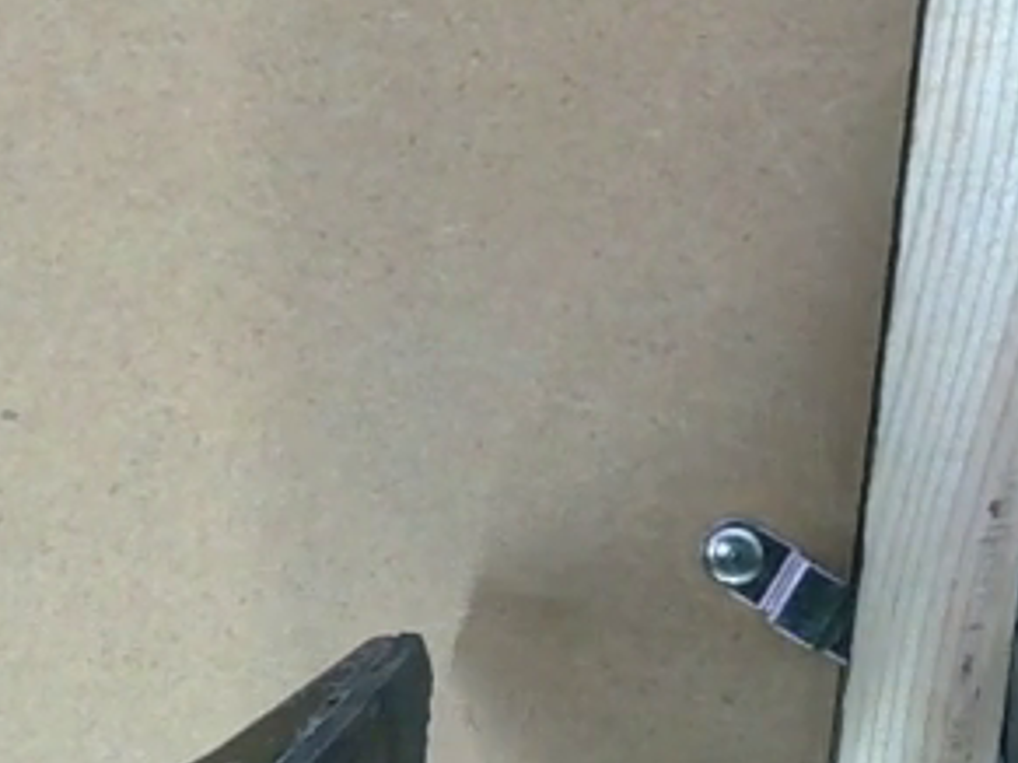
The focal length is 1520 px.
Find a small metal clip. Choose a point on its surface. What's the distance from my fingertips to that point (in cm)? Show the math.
Where the fingertips would meet: pixel (711, 666), depth ~ 15.0 cm
Small metal clip: pixel (760, 568), depth ~ 16.3 cm
Forward = object depth - fingertip depth = 16.3 - 15.0 = 1.3 cm
Right of the fingertips ~ 0.5 cm
Down from the fingertips ~ -0.9 cm
Total distance = sqrt(forward**2 + right**2 + down**2) = sqrt(1.3**2 + 0.5**2 + (-0.9)**2) = 1.7 cm
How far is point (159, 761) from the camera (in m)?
0.18
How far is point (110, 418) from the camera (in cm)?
17.5
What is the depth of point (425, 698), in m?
0.15
